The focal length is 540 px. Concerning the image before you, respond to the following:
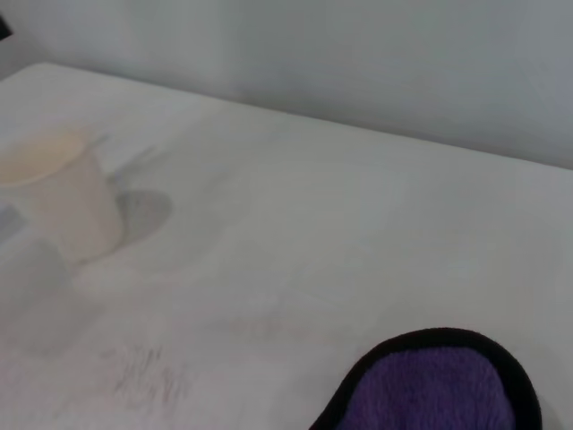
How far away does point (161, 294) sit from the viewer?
0.398m

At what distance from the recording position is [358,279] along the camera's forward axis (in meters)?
0.375

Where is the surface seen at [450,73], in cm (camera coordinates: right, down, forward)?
(13.2, -12.0, 45.7)

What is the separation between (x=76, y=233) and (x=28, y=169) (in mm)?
57

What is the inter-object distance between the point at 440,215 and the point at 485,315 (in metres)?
0.092

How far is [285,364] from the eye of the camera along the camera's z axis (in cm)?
33.6

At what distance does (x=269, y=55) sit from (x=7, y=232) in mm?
303

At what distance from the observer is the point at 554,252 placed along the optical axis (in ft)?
1.199

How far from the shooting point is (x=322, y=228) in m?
0.417

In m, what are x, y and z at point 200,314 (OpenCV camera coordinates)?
(-0.064, 0.068, 0.376)

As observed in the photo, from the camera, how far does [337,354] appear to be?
335 mm

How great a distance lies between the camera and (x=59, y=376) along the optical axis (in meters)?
0.361

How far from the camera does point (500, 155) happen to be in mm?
482

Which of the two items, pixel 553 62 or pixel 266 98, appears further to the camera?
pixel 266 98

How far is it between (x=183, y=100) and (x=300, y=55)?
166 millimetres

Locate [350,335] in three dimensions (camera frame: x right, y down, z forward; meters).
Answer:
(0.037, 0.075, 0.343)

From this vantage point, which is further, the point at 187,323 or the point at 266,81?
the point at 266,81

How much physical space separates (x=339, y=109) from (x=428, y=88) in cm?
10.2

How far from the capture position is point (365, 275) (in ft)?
1.233

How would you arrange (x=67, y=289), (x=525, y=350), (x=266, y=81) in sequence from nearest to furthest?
1. (x=525, y=350)
2. (x=67, y=289)
3. (x=266, y=81)

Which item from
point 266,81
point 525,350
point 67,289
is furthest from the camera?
point 266,81

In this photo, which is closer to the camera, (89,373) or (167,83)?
(89,373)

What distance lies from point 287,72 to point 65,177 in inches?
10.35
